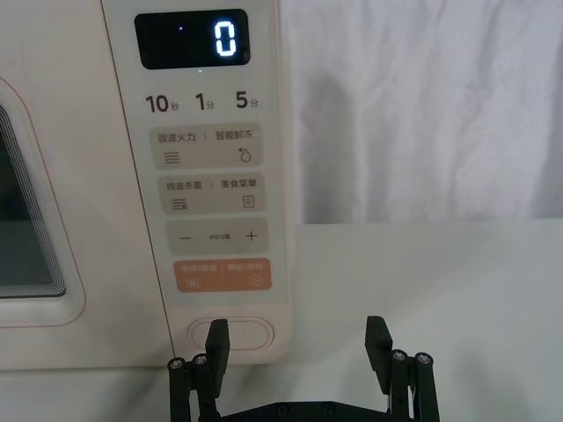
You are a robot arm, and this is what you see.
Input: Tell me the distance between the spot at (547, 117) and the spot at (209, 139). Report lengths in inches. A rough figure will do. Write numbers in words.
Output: twenty-one inches
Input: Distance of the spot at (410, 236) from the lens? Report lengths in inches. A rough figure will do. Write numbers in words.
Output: seventeen inches
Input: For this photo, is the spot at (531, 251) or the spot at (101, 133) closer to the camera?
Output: the spot at (101, 133)
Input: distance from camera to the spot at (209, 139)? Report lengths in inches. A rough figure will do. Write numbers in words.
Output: seven inches
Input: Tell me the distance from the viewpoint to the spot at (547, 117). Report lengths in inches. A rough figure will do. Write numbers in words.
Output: nineteen inches
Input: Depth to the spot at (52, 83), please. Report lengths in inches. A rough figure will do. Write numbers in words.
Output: seven inches
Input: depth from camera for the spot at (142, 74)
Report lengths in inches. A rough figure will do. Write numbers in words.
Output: seven inches
